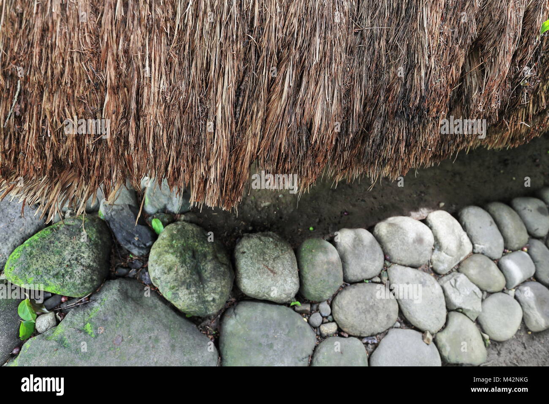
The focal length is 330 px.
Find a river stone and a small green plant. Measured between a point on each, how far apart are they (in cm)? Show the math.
River stone: at (120, 333), depth ≈ 75.9 cm
Small green plant: at (26, 319), depth ≈ 73.9 cm
Offset in the image plane ≈ 20.5 cm
Depth offset = 75.9 - 73.9 = 2.0 cm
Distance = √(offset in the image plane² + depth offset²) = √(20.5² + 2.0²) = 20.6 cm
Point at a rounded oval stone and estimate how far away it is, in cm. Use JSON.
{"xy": [264, 336], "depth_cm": 83.2}
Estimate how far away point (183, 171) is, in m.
0.664
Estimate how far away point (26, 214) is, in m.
0.792
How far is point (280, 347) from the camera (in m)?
0.833
